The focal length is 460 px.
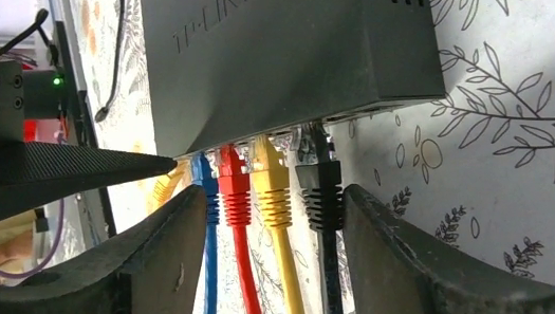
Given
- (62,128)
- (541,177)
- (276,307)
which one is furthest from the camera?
(62,128)

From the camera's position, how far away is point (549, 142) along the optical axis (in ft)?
0.324

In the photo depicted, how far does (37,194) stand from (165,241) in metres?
0.104

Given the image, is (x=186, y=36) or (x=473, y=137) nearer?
(x=473, y=137)

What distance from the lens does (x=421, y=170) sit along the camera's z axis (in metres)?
0.129

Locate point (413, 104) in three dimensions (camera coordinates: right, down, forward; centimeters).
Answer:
(3.7, -1.4, 12.4)

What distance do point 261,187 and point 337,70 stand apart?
65 millimetres

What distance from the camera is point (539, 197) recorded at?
0.102 meters

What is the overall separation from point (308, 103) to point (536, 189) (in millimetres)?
60

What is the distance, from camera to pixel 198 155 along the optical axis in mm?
211

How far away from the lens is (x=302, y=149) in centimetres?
14.6

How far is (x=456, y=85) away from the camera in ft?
0.380

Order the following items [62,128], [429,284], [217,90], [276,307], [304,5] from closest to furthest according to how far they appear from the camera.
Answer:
[429,284]
[304,5]
[217,90]
[276,307]
[62,128]

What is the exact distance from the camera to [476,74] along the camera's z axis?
0.111m

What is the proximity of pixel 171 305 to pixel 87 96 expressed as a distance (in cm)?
45.2

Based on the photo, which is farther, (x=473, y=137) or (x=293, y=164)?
(x=293, y=164)

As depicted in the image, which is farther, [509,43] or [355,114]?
[355,114]

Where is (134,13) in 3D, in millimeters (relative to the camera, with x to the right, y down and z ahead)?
(-105, -106, 332)

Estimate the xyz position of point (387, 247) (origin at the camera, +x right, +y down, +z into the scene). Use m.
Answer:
(0.022, 0.018, 0.091)

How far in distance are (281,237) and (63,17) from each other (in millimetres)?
547

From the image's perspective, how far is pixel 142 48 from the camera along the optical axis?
32.5 cm

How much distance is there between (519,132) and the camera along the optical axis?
10.4cm

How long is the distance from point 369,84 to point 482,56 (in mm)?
29
